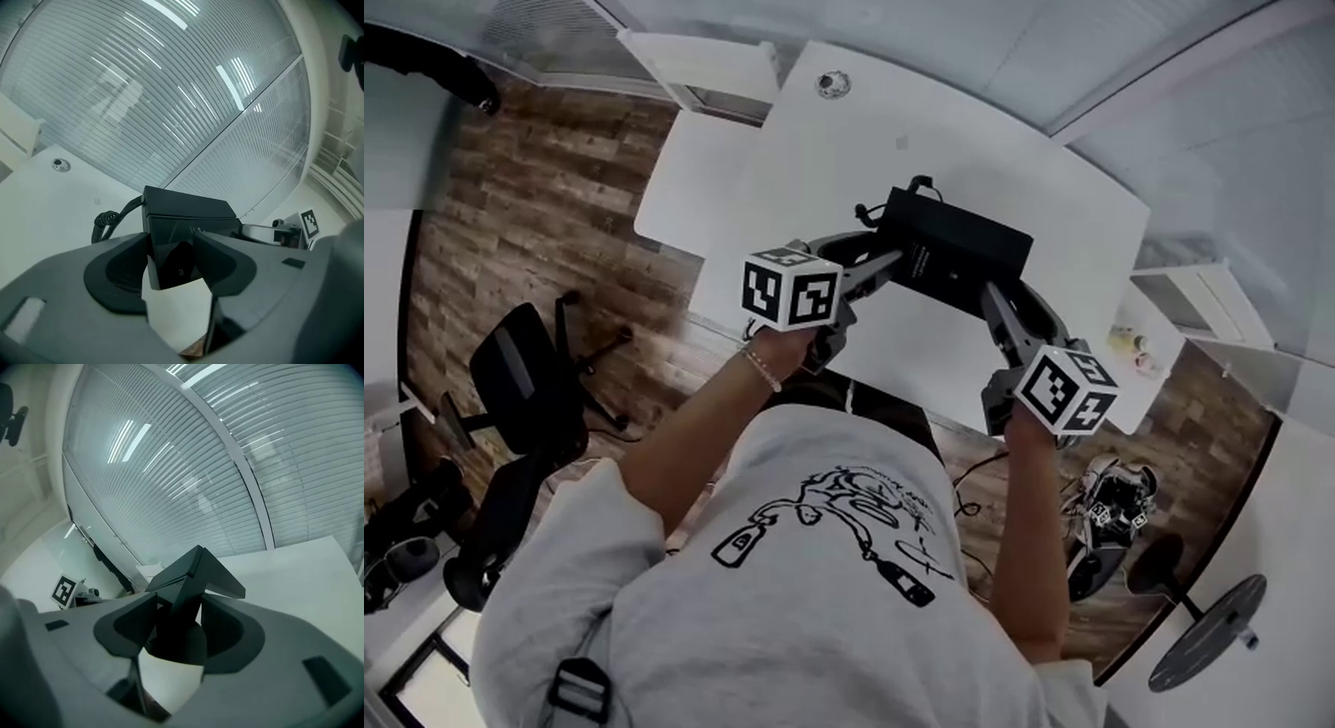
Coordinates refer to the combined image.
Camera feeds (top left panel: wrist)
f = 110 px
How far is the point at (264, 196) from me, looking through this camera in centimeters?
109.8
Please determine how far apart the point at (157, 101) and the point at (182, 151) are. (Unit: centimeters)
24.1
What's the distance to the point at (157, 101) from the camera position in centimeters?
33.1
